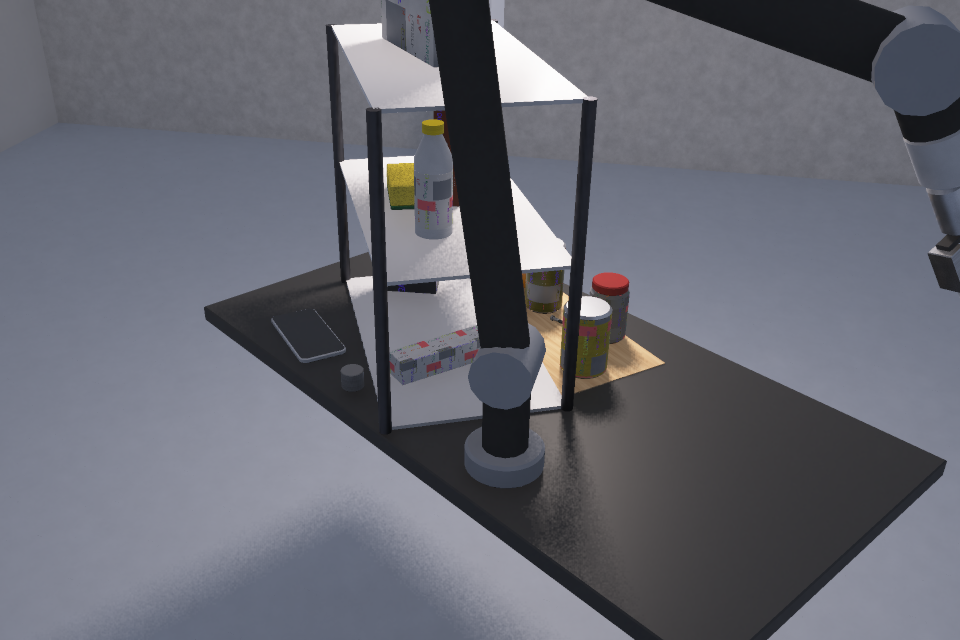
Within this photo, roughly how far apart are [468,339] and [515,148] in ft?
10.884

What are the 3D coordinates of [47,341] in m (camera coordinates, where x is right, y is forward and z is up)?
(-1.386, 3.007, -0.069)

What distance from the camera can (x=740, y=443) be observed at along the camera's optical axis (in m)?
1.312

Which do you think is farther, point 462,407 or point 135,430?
point 135,430

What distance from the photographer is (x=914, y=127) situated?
0.876 meters

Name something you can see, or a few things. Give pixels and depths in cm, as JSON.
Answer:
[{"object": "phone", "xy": [308, 335], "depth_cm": 153.9}, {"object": "bottle", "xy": [433, 183], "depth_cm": 129.2}]

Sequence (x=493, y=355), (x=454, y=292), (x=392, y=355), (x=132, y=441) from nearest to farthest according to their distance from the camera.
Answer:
(x=493, y=355) → (x=392, y=355) → (x=454, y=292) → (x=132, y=441)

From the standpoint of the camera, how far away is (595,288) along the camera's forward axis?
150.8 centimetres

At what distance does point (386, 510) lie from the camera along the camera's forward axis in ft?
7.604

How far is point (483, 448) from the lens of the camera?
1.232 m

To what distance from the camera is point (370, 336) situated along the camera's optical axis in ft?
5.061

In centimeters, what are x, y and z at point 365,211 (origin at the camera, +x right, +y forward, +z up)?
(-17.3, 141.9, 16.4)

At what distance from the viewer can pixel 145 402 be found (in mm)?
2713

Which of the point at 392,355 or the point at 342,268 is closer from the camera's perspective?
the point at 392,355

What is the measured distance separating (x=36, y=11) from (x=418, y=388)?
4.307 m

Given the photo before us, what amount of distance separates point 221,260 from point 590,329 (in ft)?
8.047

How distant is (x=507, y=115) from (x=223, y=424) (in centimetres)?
249.5

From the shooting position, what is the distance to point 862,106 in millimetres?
4276
